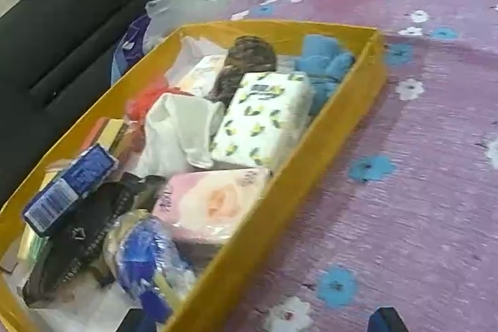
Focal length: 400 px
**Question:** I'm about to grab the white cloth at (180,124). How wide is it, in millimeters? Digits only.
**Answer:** 45

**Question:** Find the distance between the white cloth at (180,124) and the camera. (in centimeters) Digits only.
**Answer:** 26.5

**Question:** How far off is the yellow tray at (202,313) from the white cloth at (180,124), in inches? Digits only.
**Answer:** 5.2

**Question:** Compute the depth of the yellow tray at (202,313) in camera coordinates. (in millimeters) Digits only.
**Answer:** 191

